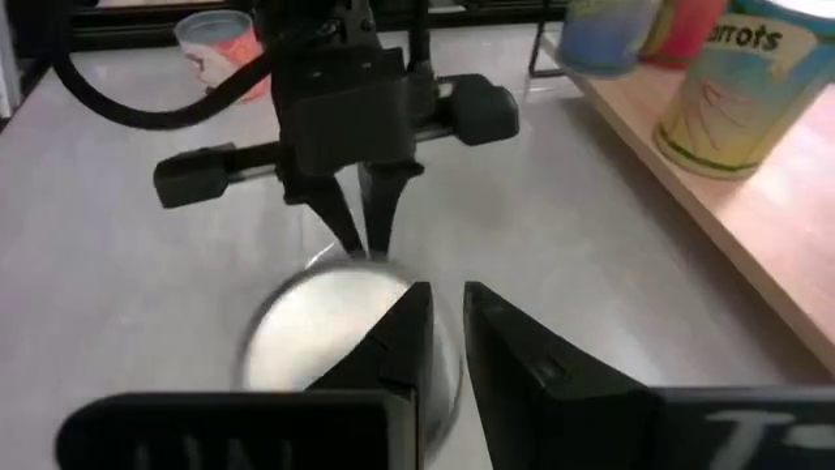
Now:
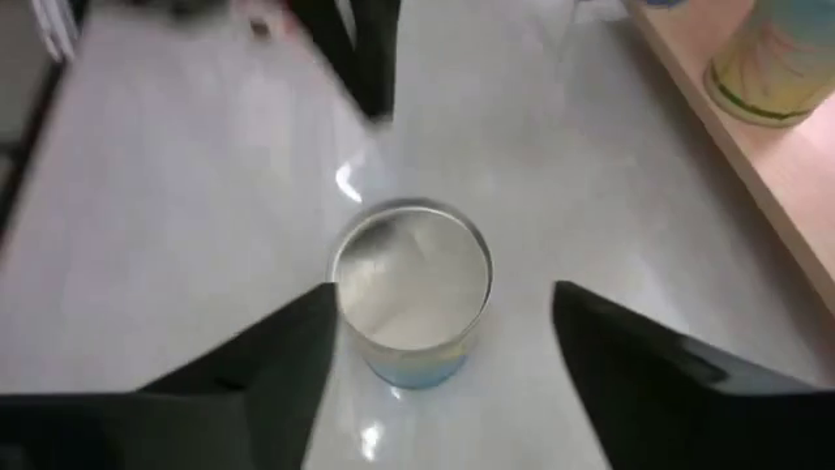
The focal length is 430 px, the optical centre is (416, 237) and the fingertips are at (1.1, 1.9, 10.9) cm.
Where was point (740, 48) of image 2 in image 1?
[683, 106]
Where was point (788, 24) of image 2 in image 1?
[721, 77]
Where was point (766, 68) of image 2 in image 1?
[711, 122]
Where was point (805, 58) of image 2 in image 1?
[745, 109]
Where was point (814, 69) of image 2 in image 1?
[755, 120]
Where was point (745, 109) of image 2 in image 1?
[697, 162]
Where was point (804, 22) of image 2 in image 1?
[738, 77]
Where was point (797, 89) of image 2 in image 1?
[743, 141]
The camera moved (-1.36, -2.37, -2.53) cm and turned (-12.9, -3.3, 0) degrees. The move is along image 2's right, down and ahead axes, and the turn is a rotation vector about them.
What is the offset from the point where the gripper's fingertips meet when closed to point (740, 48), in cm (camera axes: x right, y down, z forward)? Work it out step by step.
In image 1: (683, 106)
Lens distortion: small
With the camera's turn undone = (683, 106) rotated by (12.9, 3.3, 0) degrees = (750, -18)
Parallax in y = -18 - 48 = -66 px
Pixels from centre = -18 - 237 = -255 px
Depth = (focal length × move down - pixels from centre × move ahead) / parallax = (430 × (-2.37) - (-255) × (-2.53)) / (-66) = (-1019.1 - 645.15) / (-66) = -1664.25 / (-66) = 25.2 cm
Right of the camera ≈ 19.3 cm
Down from the camera ≈ -11.2 cm
Offset = (right, down, depth) - fingertips = (19.3, -11.2, 25.2) - (1.1, 1.9, 10.9) = (18.2, -13.1, 14.3) cm
Would the fingertips close on that exact spot? no
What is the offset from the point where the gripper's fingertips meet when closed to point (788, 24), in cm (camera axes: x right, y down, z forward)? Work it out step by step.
In image 1: (721, 77)
Lens distortion: small
With the camera's turn undone = (721, 77) rotated by (12.9, 3.3, 0) degrees = (802, -57)
Parallax in y = -57 - 24 = -81 px
Pixels from centre = -57 - 237 = -294 px
Depth = (focal length × move down - pixels from centre × move ahead) / parallax = (430 × (-2.37) - (-294) × (-2.53)) / (-81) = (-1019.1 - 743.82) / (-81) = -1762.92 / (-81) = 21.8 cm
Right of the camera ≈ 19.1 cm
Down from the camera ≈ -11.0 cm
Offset = (right, down, depth) - fingertips = (19.1, -11.0, 21.8) - (1.1, 1.9, 10.9) = (18.0, -12.9, 10.9) cm
Would the fingertips close on that exact spot? no
